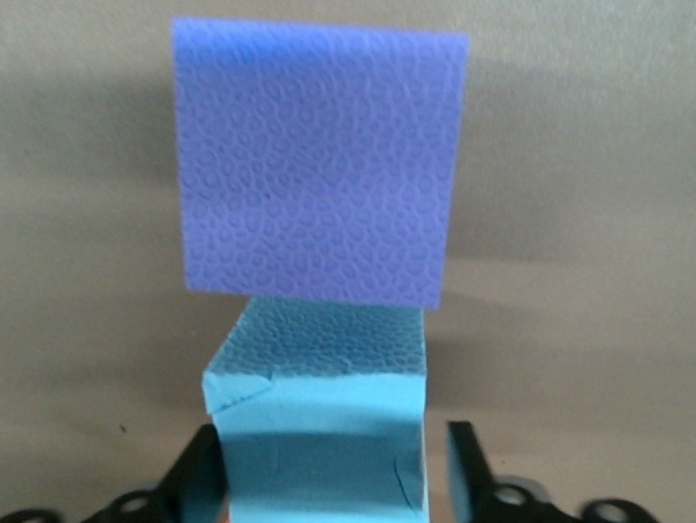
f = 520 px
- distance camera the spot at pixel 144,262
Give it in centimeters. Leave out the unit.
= 19.2
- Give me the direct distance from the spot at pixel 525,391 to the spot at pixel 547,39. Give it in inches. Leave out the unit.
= 4.9
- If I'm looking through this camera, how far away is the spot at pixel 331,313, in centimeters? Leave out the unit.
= 15.4
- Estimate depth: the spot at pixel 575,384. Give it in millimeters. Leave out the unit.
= 193
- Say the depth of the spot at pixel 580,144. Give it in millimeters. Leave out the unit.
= 163
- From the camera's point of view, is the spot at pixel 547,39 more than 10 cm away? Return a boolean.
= True
